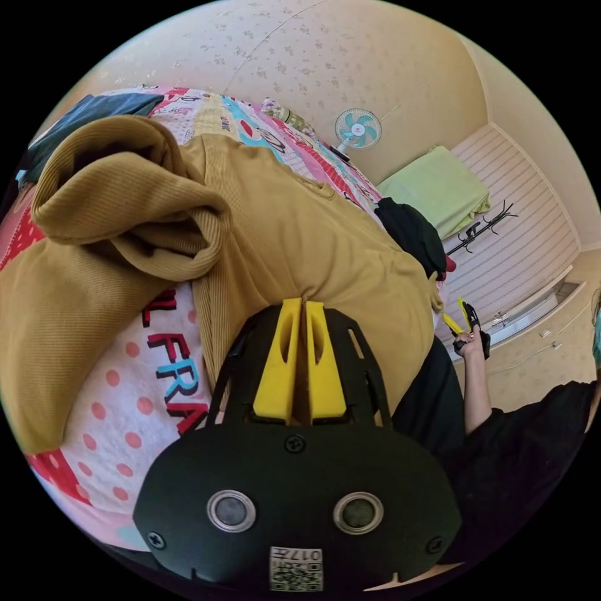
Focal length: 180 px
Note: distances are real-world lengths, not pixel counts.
Q: Point (219, 439) and point (251, 390): distance?
A: 25 mm.
Q: Give me the depth of point (201, 301).
A: 113 mm.
Q: From the camera, how far is point (206, 394)?
A: 93 mm.
Q: If I'm looking through this camera, how far away is point (412, 176)?
A: 1850 mm.
Q: If I drew a straight line from point (206, 394) to point (201, 424), how long would it be?
A: 19 mm.
